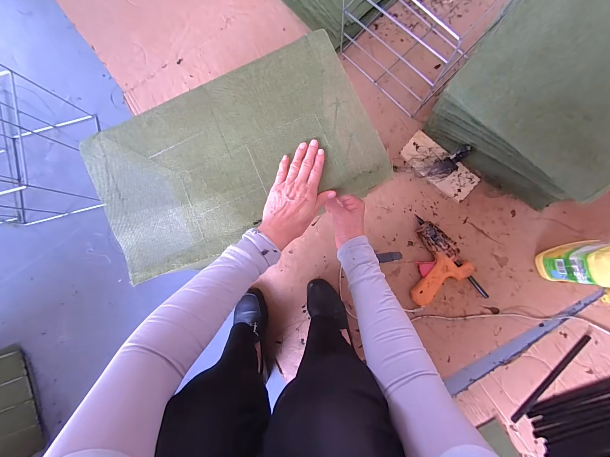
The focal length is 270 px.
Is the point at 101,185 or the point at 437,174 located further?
the point at 437,174

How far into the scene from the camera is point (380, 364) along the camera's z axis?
359 millimetres

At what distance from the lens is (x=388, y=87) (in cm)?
71.3

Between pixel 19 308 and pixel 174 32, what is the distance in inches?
36.28

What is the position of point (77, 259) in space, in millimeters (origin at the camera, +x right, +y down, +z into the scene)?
(-647, 88, 762)

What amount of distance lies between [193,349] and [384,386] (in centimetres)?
24.3

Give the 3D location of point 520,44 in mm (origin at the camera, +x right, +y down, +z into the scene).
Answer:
(391, -334, 485)

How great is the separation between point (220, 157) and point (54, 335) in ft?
2.523

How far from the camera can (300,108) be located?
454 millimetres

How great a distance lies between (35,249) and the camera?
30.54 inches

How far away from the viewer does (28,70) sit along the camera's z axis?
2.689 feet

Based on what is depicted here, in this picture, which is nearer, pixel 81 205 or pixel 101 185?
pixel 101 185

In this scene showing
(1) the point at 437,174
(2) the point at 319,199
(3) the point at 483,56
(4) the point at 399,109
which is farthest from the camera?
(4) the point at 399,109

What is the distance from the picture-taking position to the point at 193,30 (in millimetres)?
770

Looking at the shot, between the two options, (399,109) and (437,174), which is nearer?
(437,174)

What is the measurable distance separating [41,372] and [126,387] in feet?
2.607

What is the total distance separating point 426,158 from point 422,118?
108 millimetres

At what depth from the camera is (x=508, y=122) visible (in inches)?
19.55

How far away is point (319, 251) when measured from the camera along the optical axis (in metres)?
0.698

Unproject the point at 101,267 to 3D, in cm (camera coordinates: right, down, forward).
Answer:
(-57.3, 10.9, 75.5)

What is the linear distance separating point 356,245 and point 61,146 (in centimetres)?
89.0

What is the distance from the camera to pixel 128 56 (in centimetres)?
77.8

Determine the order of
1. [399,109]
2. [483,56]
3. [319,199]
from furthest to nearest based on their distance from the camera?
[399,109] → [483,56] → [319,199]
